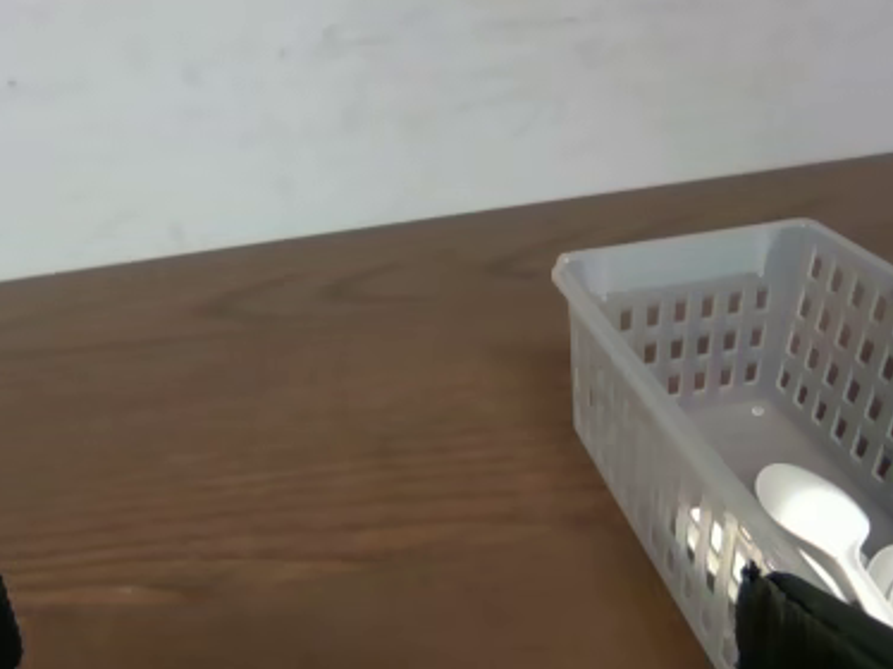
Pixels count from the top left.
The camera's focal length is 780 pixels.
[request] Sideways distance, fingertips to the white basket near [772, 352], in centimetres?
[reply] right: 19.5 centimetres
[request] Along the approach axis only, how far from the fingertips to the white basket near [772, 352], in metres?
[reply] 0.261 metres
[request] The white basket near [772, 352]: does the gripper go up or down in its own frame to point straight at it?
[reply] down
